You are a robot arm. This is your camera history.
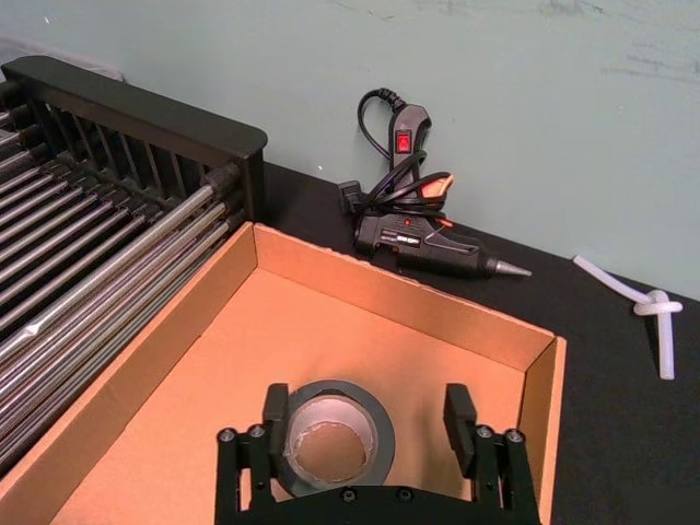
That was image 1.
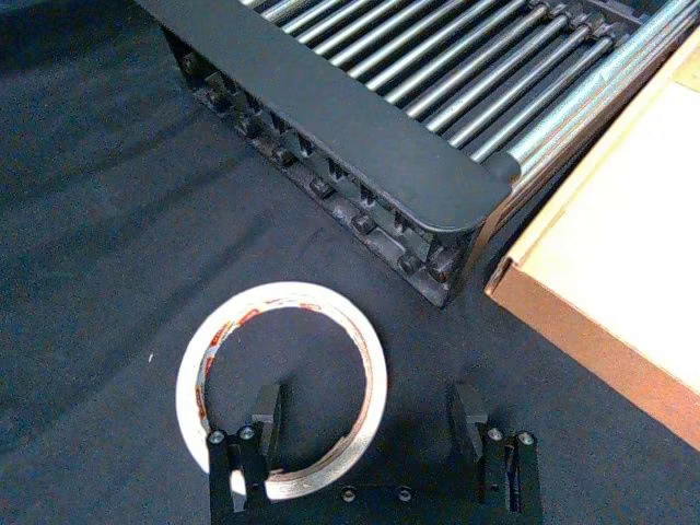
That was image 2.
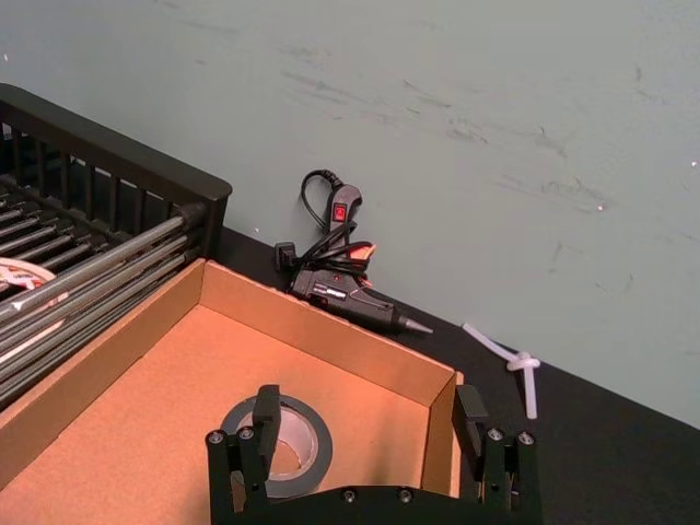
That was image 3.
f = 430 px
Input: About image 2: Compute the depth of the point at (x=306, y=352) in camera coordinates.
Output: roughly 204 mm
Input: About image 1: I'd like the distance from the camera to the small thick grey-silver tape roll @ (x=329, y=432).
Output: roughly 228 mm
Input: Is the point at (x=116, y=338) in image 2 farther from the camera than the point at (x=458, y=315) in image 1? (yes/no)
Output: no
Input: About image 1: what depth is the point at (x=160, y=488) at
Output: roughly 203 mm
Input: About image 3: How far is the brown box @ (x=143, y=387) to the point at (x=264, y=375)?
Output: roughly 74 mm
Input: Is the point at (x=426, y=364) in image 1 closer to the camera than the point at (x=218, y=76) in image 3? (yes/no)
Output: yes
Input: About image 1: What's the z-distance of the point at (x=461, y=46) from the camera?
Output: roughly 263 mm
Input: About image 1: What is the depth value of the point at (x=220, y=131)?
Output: roughly 261 mm
